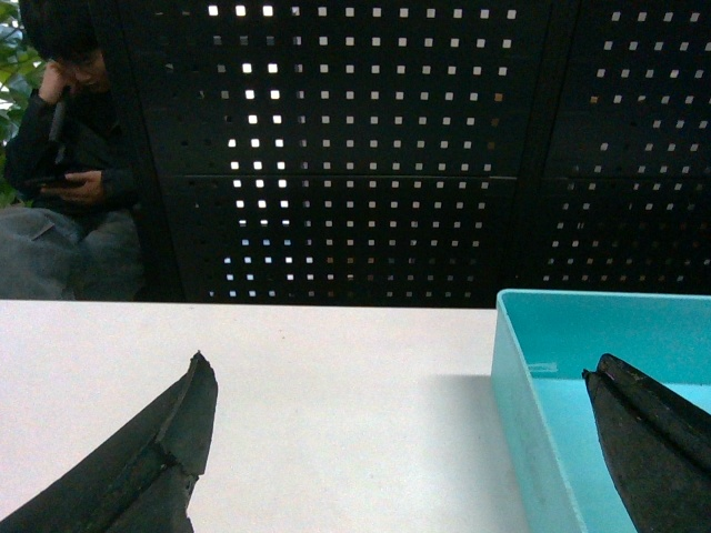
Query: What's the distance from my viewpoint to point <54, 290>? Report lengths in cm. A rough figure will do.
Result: 92 cm
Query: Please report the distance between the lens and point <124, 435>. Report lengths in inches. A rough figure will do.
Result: 3 in
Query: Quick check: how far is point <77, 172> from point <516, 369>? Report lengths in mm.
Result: 1166 mm
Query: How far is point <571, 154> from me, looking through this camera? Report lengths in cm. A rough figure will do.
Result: 72 cm
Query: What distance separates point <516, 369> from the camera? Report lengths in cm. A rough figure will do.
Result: 34 cm
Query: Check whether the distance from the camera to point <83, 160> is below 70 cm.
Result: No
